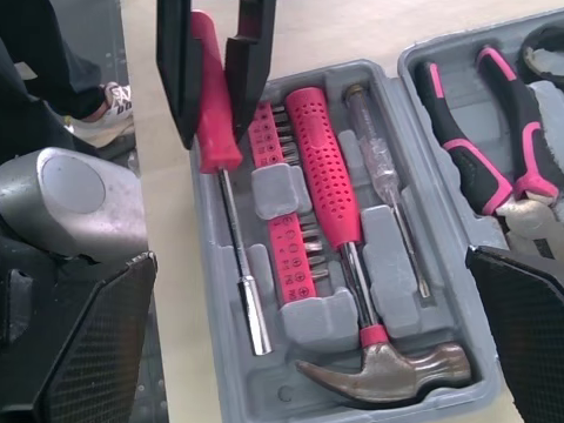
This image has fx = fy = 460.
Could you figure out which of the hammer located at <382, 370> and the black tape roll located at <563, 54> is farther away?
black tape roll
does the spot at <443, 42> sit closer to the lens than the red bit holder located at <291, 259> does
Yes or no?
no
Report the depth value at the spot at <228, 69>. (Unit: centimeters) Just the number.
22
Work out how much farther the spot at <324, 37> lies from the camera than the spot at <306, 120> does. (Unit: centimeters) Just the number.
5
